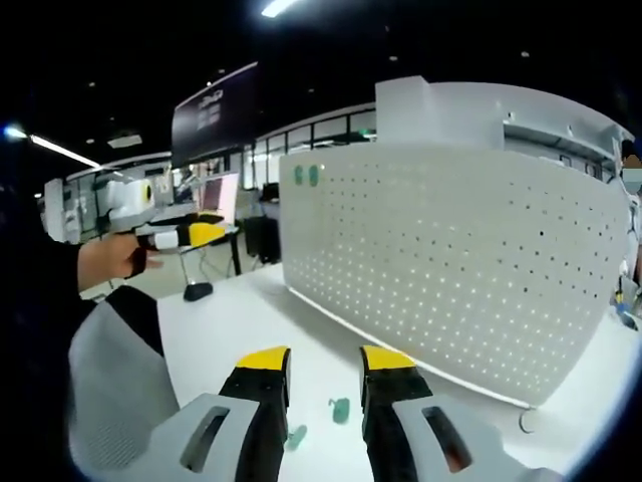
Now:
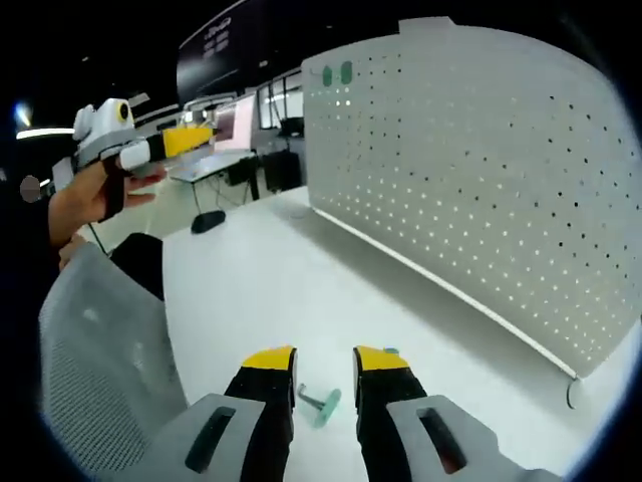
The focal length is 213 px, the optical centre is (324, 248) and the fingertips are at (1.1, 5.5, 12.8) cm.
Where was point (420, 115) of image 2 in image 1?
[386, 210]
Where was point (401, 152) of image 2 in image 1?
[367, 242]
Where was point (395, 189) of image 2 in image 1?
[360, 274]
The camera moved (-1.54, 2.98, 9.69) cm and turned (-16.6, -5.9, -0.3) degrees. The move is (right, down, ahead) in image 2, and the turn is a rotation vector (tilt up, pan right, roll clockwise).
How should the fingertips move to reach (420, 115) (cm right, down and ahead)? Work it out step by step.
Same point in image 1: (386, 210)
Lens distortion: too large to triangulate
Depth ≈ 21.7 cm
Right of the camera ≈ 12.5 cm
Down from the camera ≈ -17.2 cm
Offset = (right, down, depth) - fingertips = (12.5, -17.2, 21.7) - (1.1, 5.5, 12.8) = (11.4, -22.7, 8.9) cm
If I closed now, would that point be between the fingertips? no
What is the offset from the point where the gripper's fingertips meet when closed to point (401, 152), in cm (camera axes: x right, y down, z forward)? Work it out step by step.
Same point in image 1: (367, 242)
Lens distortion: too large to triangulate
Depth ≈ 26.8 cm
Right of the camera ≈ 11.0 cm
Down from the camera ≈ -13.7 cm
Offset = (right, down, depth) - fingertips = (11.0, -13.7, 26.8) - (1.1, 5.5, 12.8) = (9.9, -19.2, 14.0) cm
If I closed now, would that point be between the fingertips? no
